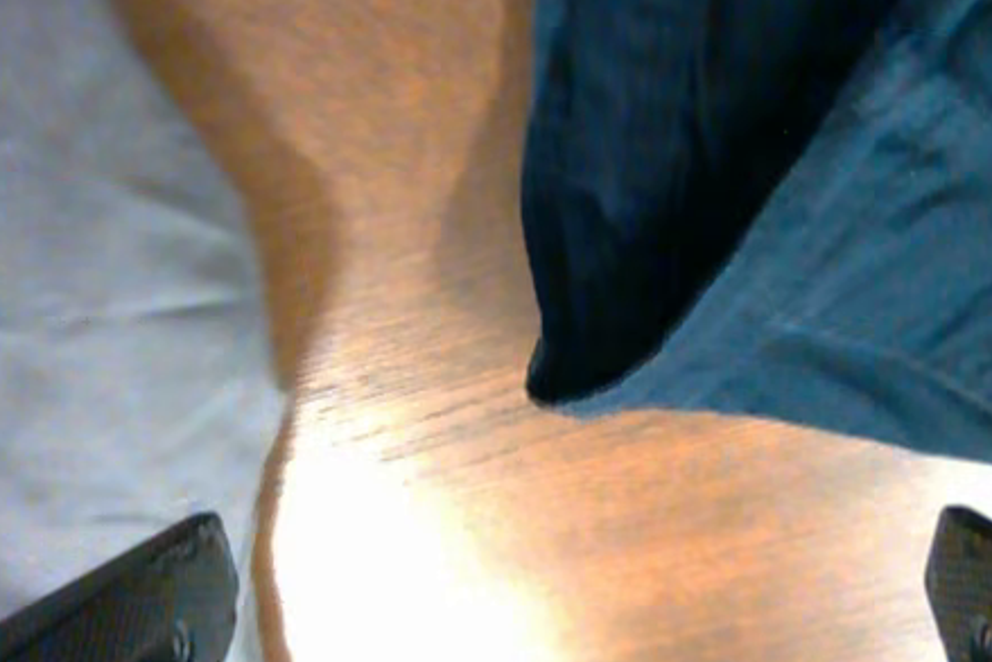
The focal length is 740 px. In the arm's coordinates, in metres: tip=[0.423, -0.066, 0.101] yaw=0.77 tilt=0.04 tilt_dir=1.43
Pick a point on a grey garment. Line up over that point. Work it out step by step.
Grey garment: pixel (75, 401)
Where the gripper would land: (570, 240)
Gap right in the picture ≈ -0.123 m
Gap up in the picture ≈ -0.031 m
Picture right, in the arm's axes = (cos(yaw), sin(yaw)) = (cos(0.77), sin(0.77)) = (0.718, 0.696)
Picture up, in the arm's axes = (-sin(yaw), cos(yaw)) = (-0.696, 0.718)
Move = gap right · picture right + gap up · picture up = -0.123 · (0.718, 0.696) + (-0.031) · (-0.696, 0.718) = (-0.067, -0.108) m
Target = tip + move = (0.423, -0.066) + (-0.067, -0.108) = (0.356, -0.174) m
Distance to move = √((-0.067)² + (-0.108)²) = 0.127 m
Already lined up (within 0.02 m)? 0.127 ≥ 0.02, so no
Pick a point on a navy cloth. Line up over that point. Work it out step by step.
Navy cloth: pixel (914, 202)
Where the gripper would land: (570, 240)
Gap right in the picture ≈ 0.086 m
Gap up in the picture ≈ 0.014 m
Picture right, in the arm's axes = (cos(yaw), sin(yaw)) = (cos(0.77), sin(0.77)) = (0.718, 0.696)
Picture up, in the arm's axes = (-sin(yaw), cos(yaw)) = (-0.696, 0.718)
Move = gap right · picture right + gap up · picture up = 0.086 · (0.718, 0.696) + 0.014 · (-0.696, 0.718) = (0.052, 0.070) m
Target = tip + move = (0.423, -0.066) + (0.052, 0.070) = (0.475, 0.004) m
Distance to move = √(0.052² + 0.070²) = 0.087 m
Already lined up (within 0.02 m)? 0.087 ≥ 0.02, so no
